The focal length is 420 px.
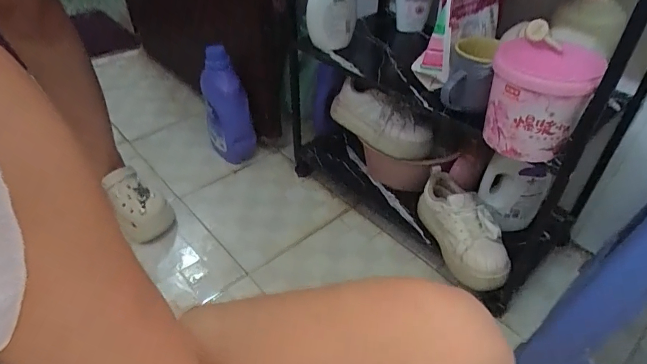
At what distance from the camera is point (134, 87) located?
142.8 centimetres

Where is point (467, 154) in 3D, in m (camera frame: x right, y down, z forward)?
(0.297, -0.056, 0.854)

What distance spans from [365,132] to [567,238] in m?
0.504

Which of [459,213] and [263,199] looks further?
[263,199]

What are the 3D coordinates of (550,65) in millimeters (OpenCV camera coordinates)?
(322, -166, 584)

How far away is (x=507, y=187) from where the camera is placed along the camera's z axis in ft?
2.677

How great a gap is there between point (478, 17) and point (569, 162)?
298mm

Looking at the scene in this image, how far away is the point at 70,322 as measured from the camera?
21.0cm

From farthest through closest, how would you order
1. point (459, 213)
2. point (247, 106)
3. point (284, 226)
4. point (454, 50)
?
1. point (247, 106)
2. point (284, 226)
3. point (459, 213)
4. point (454, 50)

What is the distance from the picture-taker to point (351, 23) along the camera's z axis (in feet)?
2.489

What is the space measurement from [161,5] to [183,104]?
0.975ft

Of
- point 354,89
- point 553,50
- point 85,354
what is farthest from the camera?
point 354,89

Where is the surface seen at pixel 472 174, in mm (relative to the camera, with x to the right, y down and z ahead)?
(324, -16, 901)

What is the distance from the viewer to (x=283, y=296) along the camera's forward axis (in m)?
0.347

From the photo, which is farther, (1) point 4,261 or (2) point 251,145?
(2) point 251,145

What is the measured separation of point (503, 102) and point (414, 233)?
15.83 inches

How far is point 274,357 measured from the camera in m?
0.306

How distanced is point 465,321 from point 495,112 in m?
0.395

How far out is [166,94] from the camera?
138.3cm

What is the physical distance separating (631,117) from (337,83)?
22.24 inches

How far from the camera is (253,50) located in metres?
1.006

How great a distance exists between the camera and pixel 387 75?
0.733 meters
